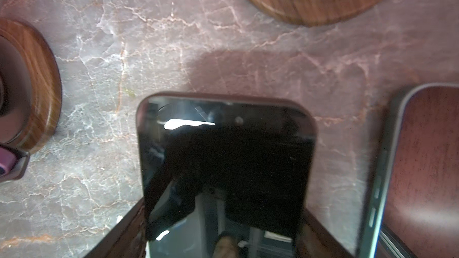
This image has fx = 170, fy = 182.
What planar nudge makes the fingers point straight at the round wooden phone stand located at <309, 7>, in mm?
=> right: 46, up: 90
In this picture, how far from the camera is the round wooden phone stand located at <309, 7>, in mm? Just the number.
=> 82
What lateral offset separates the black phone located at <207, 208> from the gripper's fingertips, in mm?
=> left: 3
